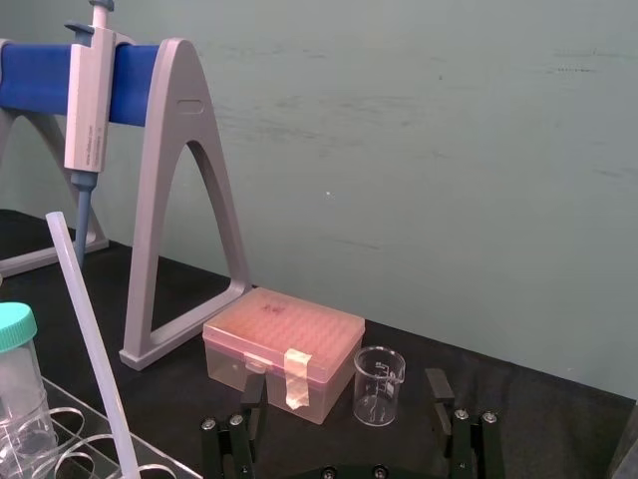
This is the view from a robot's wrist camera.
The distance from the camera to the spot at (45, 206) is 120.1 cm.
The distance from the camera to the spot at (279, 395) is 30.7 cm.
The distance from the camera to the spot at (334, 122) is 68.5 cm.
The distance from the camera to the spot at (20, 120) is 111.6 cm.
